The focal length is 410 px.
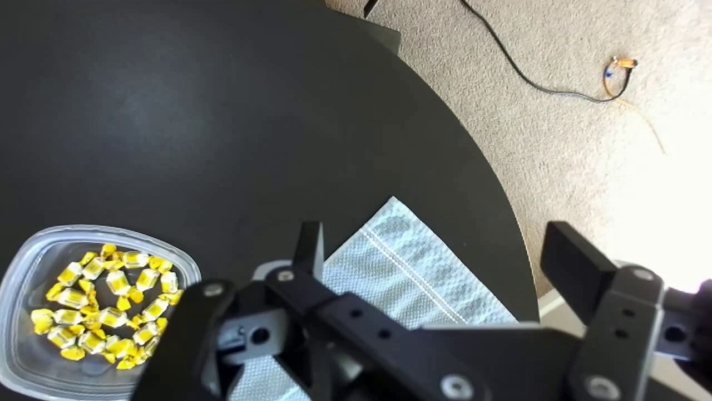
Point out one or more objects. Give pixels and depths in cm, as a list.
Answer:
- candy (113, 312): 43.8 cm
- bowl (62, 376): 41.1 cm

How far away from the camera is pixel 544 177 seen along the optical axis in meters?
1.496

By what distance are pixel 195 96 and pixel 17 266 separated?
0.766ft

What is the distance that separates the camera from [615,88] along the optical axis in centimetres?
153.8

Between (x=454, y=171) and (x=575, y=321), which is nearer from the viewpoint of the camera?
(x=454, y=171)

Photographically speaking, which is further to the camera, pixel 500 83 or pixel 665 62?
pixel 665 62

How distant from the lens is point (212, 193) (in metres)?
0.469

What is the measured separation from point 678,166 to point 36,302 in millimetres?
2069

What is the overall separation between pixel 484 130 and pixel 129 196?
1.209m

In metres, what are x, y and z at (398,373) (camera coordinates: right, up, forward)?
(0.007, -0.031, 0.073)

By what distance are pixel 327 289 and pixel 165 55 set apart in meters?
0.429

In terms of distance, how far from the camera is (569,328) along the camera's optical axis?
1350 millimetres

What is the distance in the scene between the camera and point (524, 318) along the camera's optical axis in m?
0.607

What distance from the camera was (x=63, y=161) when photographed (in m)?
0.425

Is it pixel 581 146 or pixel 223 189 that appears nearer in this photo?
pixel 223 189

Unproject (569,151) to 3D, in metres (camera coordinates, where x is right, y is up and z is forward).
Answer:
(0.780, 0.187, 1.512)

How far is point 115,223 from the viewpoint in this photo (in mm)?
444

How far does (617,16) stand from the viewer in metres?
1.499
